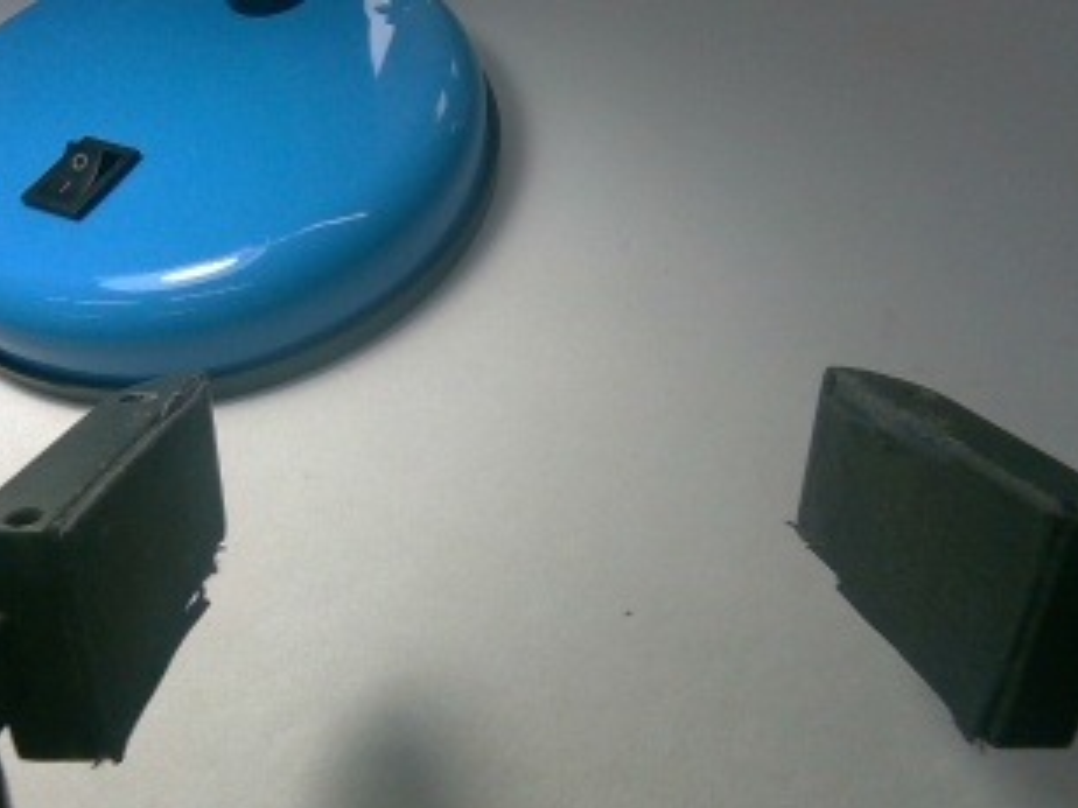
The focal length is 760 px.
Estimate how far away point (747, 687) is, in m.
0.118
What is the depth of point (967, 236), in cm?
16.3
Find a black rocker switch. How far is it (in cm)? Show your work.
Position in the image: (96, 166)
Edge pixels: (53, 210), (110, 144)
Apparent size = √((110 − 53)² + (210 − 144)²) = 87 px
Real size ≈ 1.9 cm
Depth = focal length × real size / apparent size = 760 × 1.9 / 87 = 16.6 cm
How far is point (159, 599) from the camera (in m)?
0.079
